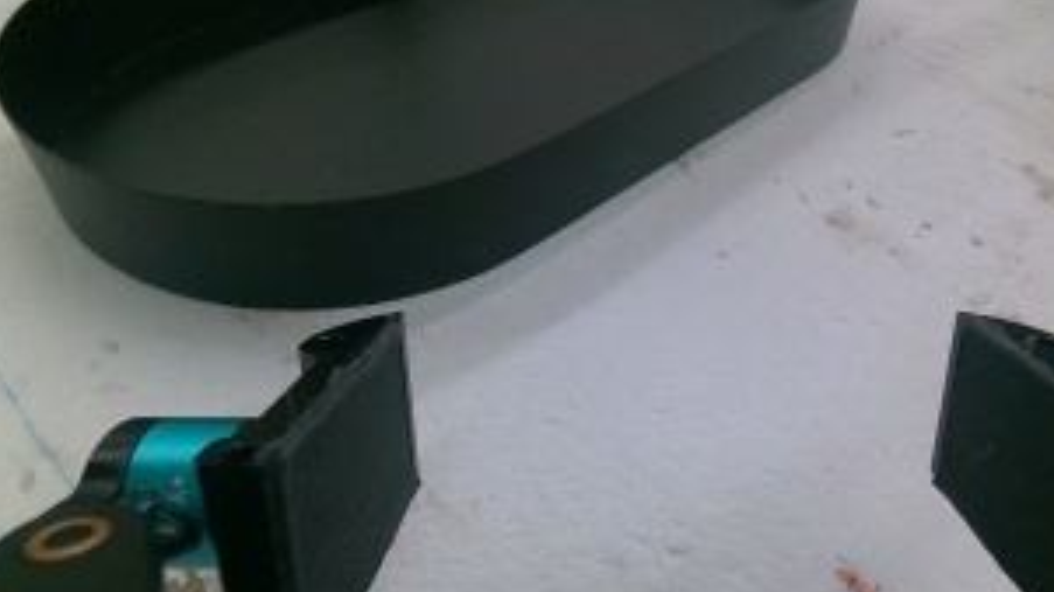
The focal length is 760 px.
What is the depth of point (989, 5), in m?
0.339
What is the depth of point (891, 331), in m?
0.188
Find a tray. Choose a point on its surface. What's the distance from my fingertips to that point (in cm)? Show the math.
Where the fingertips would meet: at (674, 404), depth ≈ 11.4 cm
Tray: at (323, 113), depth ≈ 22.9 cm
Forward = object depth - fingertip depth = 22.9 - 11.4 = 11.5 cm
Right of the fingertips ≈ -9.6 cm
Down from the fingertips ≈ -8.0 cm
Distance = √(forward² + right² + down²) = √(11.5² + (-9.6)² + (-8.0)²) = 17.0 cm
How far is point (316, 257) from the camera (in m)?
0.165
